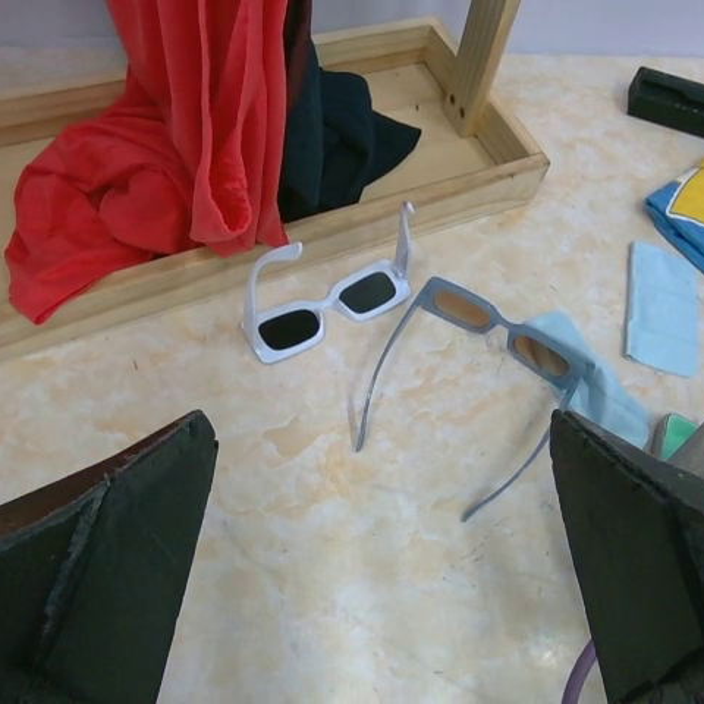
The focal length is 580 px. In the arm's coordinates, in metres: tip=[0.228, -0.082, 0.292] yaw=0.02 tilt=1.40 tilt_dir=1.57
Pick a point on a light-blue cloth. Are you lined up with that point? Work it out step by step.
Light-blue cloth: pixel (600, 393)
Going straight down, the gripper lands at: (333, 587)
Offset right in the image ≈ 0.207 m
Offset up in the image ≈ 0.148 m
Image right, in the arm's axes = (cos(yaw), sin(yaw)) = (cos(0.02), sin(0.02)) = (1.000, 0.020)
Image up, in the arm's axes = (-sin(yaw), cos(yaw)) = (-0.020, 1.000)
Move = offset right · image right + offset up · image up = 0.207 · (1.000, 0.020) + 0.148 · (-0.020, 1.000) = (0.204, 0.152) m
Target = tip + move = (0.228, -0.082) + (0.204, 0.152) = (0.432, 0.070) m
Distance to move = √(0.204² + 0.152²) = 0.254 m
Lined up (within 0.02 m)? 0.254 ≥ 0.02, so no
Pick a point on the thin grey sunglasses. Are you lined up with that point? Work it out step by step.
Thin grey sunglasses: pixel (541, 354)
Going straight down, the gripper lands at: (333, 587)
Offset right in the image ≈ 0.166 m
Offset up in the image ≈ 0.185 m
Image right, in the arm's axes = (cos(yaw), sin(yaw)) = (cos(0.02), sin(0.02)) = (1.000, 0.020)
Image up, in the arm's axes = (-sin(yaw), cos(yaw)) = (-0.020, 1.000)
Move = offset right · image right + offset up · image up = 0.166 · (1.000, 0.020) + 0.185 · (-0.020, 1.000) = (0.162, 0.188) m
Target = tip + move = (0.228, -0.082) + (0.162, 0.188) = (0.390, 0.106) m
Distance to move = √(0.162² + 0.188²) = 0.248 m
Lined up (within 0.02 m)? 0.248 ≥ 0.02, so no
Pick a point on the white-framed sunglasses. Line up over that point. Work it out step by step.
White-framed sunglasses: pixel (323, 307)
Going straight down, the gripper lands at: (333, 587)
Offset right in the image ≈ -0.020 m
Offset up in the image ≈ 0.221 m
Image right, in the arm's axes = (cos(yaw), sin(yaw)) = (cos(0.02), sin(0.02)) = (1.000, 0.020)
Image up, in the arm's axes = (-sin(yaw), cos(yaw)) = (-0.020, 1.000)
Move = offset right · image right + offset up · image up = -0.020 · (1.000, 0.020) + 0.221 · (-0.020, 1.000) = (-0.024, 0.221) m
Target = tip + move = (0.228, -0.082) + (-0.024, 0.221) = (0.204, 0.139) m
Distance to move = √((-0.024)² + 0.221²) = 0.222 m
Lined up before moving (within 0.02 m)? 0.222 ≥ 0.02, so no
